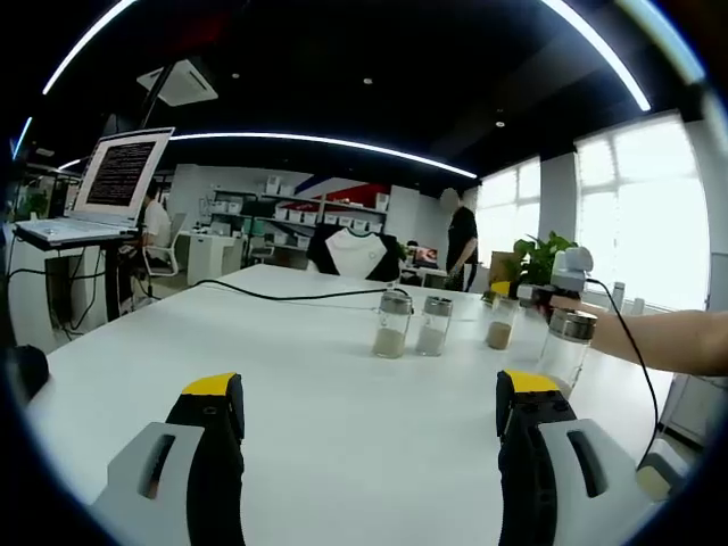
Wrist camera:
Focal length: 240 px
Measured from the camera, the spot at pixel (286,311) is 0.46 m away.
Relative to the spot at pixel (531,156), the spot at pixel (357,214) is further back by 2.47 m.
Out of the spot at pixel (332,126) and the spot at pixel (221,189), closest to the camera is the spot at pixel (332,126).
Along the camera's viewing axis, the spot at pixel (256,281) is 0.67 m out.
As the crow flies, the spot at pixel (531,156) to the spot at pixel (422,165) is 2.25 m.
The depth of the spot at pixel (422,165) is 4.35 m.
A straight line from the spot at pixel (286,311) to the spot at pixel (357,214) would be 4.73 m long.
